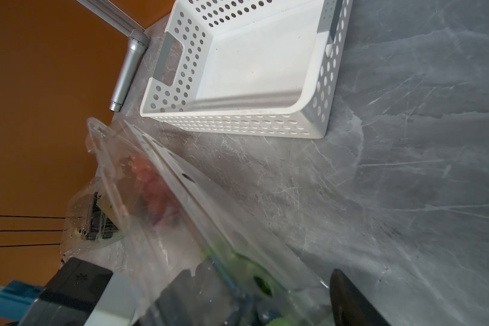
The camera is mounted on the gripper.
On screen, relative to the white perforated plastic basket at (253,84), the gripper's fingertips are lower.
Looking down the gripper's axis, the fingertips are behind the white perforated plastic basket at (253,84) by 27.0 centimetres.
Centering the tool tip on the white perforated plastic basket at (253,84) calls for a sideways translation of 1.3 centimetres to the left.
